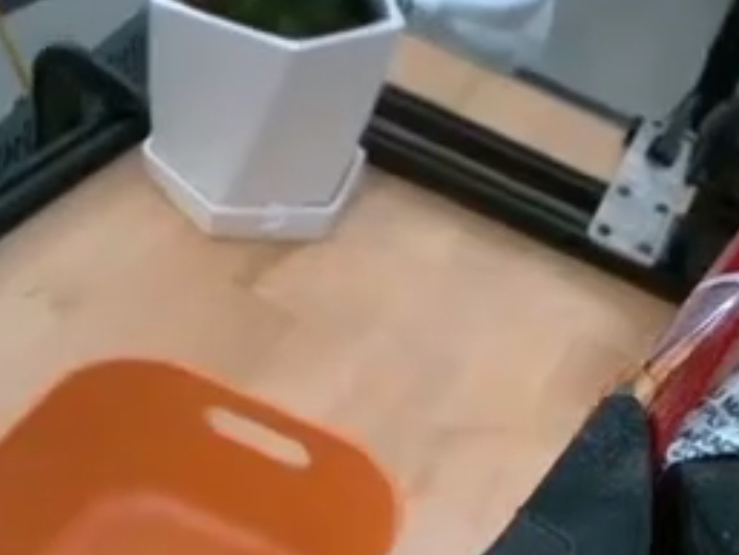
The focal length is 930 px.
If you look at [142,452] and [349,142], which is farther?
[349,142]

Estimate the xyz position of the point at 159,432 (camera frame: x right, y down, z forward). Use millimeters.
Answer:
(-85, 65, 415)

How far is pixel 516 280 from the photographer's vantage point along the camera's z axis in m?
0.596

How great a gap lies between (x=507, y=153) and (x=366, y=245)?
14.4 centimetres

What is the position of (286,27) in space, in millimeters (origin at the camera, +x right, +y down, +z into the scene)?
(-41, -132, 511)

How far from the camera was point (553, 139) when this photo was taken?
0.721 metres

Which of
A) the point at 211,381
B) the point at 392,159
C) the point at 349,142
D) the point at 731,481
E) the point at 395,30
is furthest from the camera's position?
the point at 392,159

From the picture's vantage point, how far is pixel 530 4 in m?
1.410

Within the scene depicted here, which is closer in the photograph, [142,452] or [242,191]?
[142,452]

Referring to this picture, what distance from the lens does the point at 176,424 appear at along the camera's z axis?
16.18 inches

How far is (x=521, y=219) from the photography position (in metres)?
0.629

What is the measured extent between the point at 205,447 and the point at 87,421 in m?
0.047

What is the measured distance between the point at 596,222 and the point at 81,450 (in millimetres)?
362

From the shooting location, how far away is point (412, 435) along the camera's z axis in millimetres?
492

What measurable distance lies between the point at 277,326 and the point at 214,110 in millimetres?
120

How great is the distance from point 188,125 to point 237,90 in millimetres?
51

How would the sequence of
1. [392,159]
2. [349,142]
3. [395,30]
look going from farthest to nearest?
[392,159] → [349,142] → [395,30]

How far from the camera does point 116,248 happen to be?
0.553m

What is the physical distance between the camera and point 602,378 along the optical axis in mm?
545

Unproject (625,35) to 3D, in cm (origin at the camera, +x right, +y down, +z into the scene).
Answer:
(70.5, -67.0, 250.2)

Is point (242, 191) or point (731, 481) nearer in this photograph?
point (731, 481)

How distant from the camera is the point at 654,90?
2.320 m

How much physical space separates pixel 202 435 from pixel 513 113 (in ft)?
1.387
